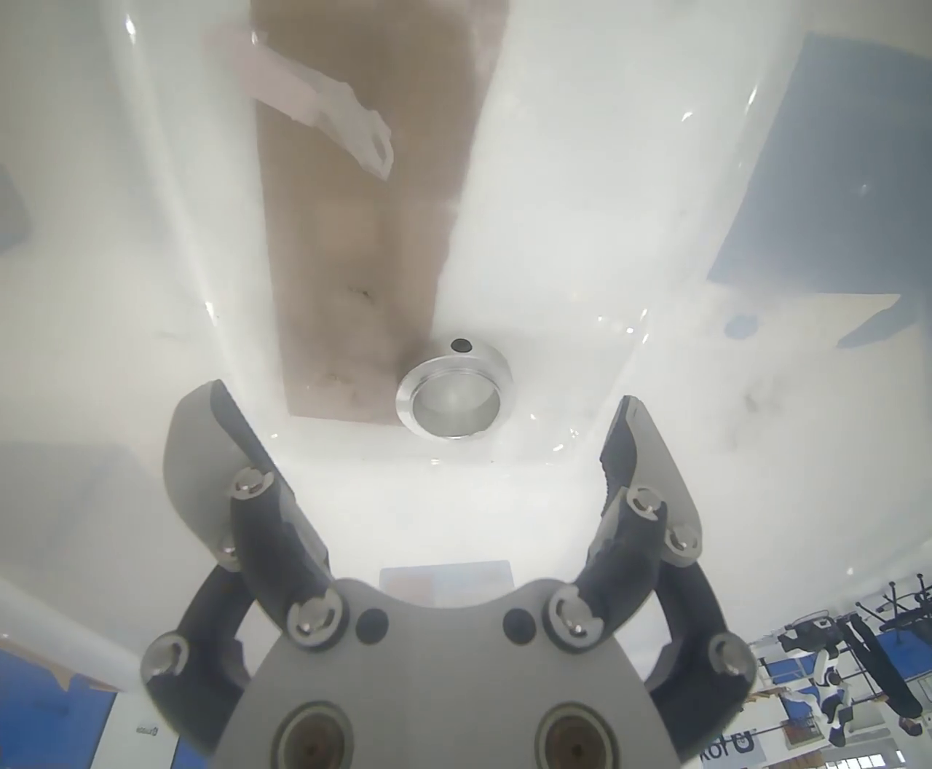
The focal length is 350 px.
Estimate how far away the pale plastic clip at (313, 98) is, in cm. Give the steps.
Real size ~ 5.3 cm
Endpoints: (211, 34), (392, 149)
Size in the image = sqrt((392 - 211)**2 + (149 - 34)**2) = 214 px
Distance from the camera = focal length * real size / size in the image = 350 * 5.3 / 214 = 8.7 cm
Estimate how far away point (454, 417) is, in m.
0.164
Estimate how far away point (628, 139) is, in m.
0.099
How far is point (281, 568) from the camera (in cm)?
6.8
